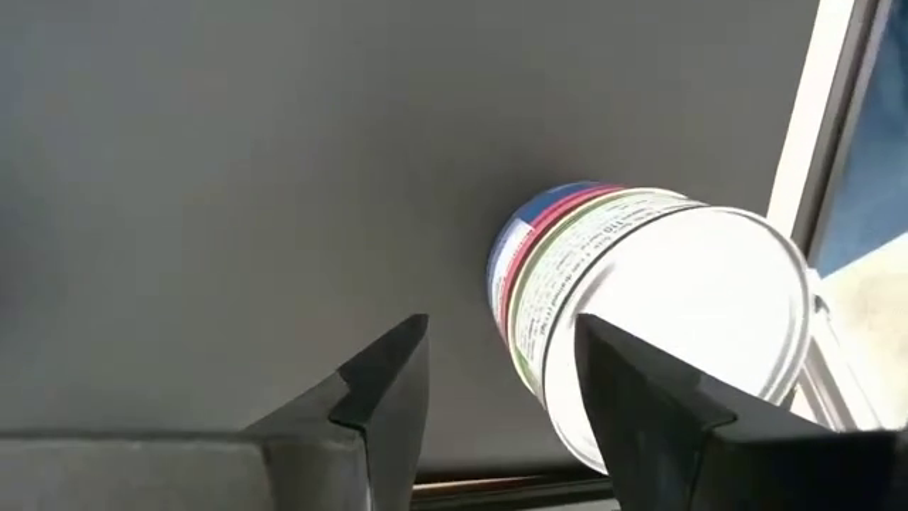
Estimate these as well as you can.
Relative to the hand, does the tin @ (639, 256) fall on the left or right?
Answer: Right
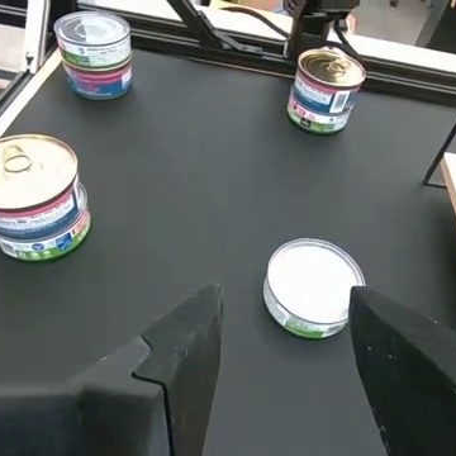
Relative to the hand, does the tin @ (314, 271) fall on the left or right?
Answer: Right
